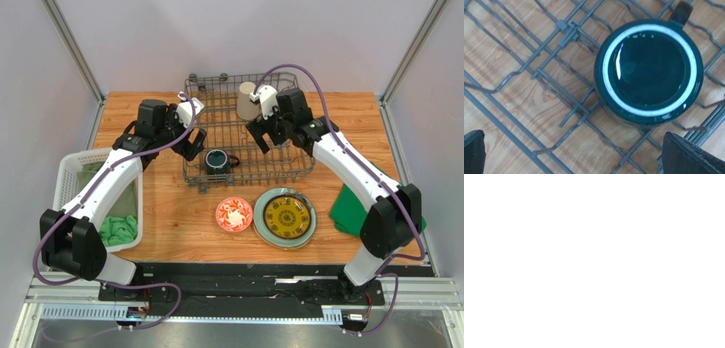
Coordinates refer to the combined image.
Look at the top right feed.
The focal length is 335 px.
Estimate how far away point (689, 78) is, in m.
0.245
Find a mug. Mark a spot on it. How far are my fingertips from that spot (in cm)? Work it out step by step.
Where the fingertips would meet: pixel (573, 143), depth ≈ 14.9 cm
Mug: pixel (647, 72), depth ≈ 25.2 cm
Ahead = object depth - fingertip depth = 25.2 - 14.9 = 10.3 cm
Right of the fingertips ≈ 5.6 cm
Down from the fingertips ≈ -4.0 cm
Straight-line distance = sqrt(ahead^2 + right^2 + down^2) = sqrt(10.3^2 + 5.6^2 + (-4.0)^2) = 12.4 cm
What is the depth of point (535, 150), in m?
0.349
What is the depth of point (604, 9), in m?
0.355
